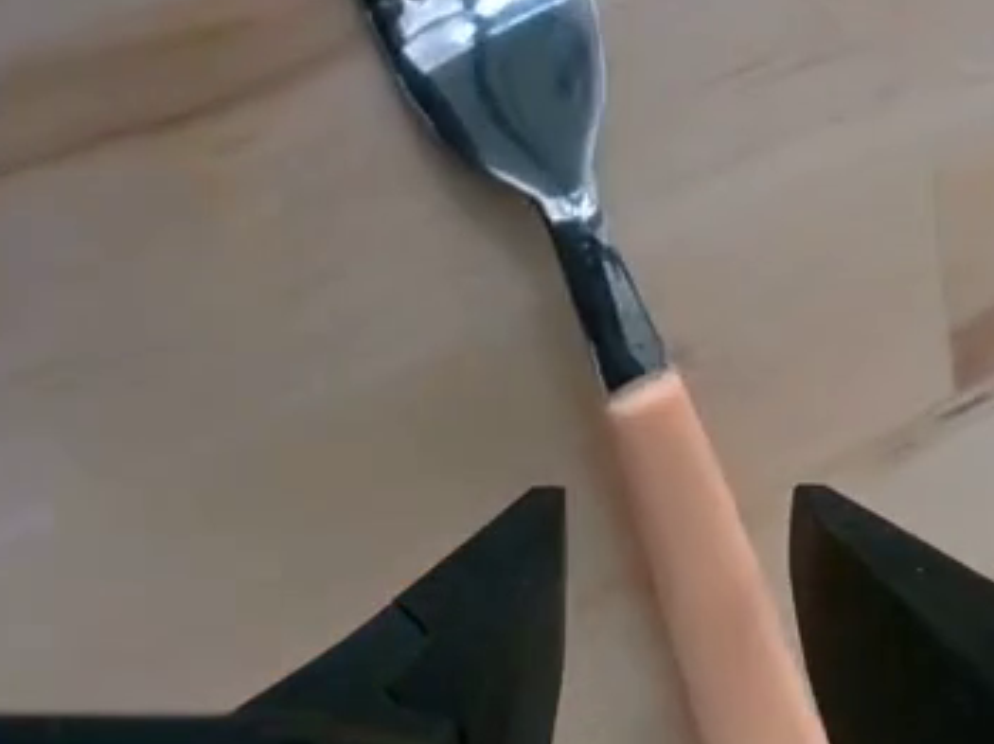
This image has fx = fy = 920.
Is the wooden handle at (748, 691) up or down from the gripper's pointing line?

Down.

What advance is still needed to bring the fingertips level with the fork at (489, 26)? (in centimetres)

Around 0.9 cm.

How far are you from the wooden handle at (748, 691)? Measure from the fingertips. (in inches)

Around 1.7 in.

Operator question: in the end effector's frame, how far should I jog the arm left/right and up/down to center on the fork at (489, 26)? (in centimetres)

Left 2.3 cm, then up 5.6 cm.

